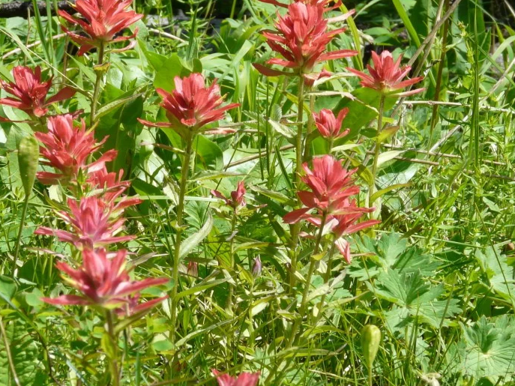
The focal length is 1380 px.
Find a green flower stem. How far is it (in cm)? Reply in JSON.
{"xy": [181, 236], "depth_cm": 105.9}
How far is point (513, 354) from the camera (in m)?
1.057
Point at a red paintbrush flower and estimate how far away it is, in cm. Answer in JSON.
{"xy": [103, 282], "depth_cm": 77.0}
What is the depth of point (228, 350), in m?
1.055
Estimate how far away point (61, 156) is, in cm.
98.5
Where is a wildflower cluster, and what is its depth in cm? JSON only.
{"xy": [331, 202], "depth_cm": 96.0}
